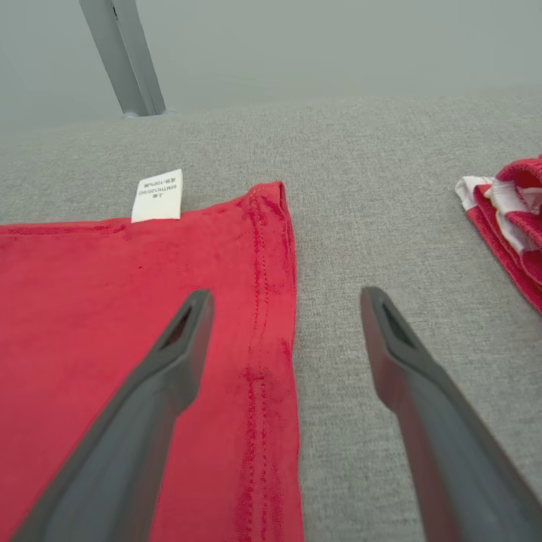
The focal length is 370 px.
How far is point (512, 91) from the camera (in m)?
0.31
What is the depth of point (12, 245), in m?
0.20
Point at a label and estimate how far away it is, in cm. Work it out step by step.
Pixel: (156, 204)
Edge pixels: (136, 197), (181, 193)
Apparent size = sqrt((181 - 136)**2 + (197 - 193)**2) = 45 px
True size ~ 2.5 cm
Distance = focal length * true size / apparent size = 370 * 2.5 / 45 = 20.6 cm
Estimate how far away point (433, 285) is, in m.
0.17
